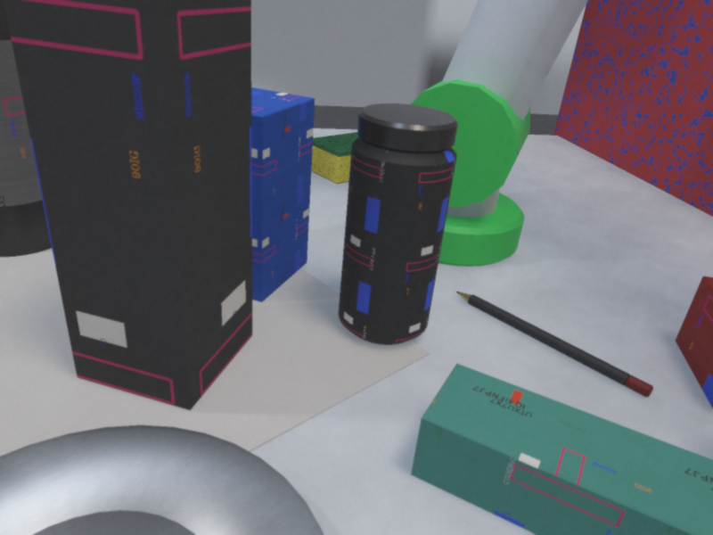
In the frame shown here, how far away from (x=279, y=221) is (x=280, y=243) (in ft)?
0.06

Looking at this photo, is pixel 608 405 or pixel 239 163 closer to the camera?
pixel 239 163

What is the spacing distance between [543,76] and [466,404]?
278 millimetres

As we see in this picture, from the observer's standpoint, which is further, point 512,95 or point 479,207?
point 479,207

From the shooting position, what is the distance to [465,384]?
26.8 cm

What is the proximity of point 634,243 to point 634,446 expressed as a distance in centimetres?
34.4

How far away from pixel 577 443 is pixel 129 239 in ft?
0.71

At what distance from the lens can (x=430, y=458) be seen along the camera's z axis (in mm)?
252

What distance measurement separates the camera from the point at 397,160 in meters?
0.29

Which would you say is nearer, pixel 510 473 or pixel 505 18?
pixel 510 473

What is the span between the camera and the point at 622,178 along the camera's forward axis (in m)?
0.72

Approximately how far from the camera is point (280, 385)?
1.018ft

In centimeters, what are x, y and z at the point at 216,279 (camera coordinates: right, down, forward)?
(-7.2, 0.6, 28.4)

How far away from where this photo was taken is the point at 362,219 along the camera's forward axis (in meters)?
0.32

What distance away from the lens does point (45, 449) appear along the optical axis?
9.46 inches

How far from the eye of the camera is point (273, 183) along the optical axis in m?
0.35

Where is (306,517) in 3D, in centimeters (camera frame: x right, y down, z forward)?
(-2.0, 10.0, 22.1)
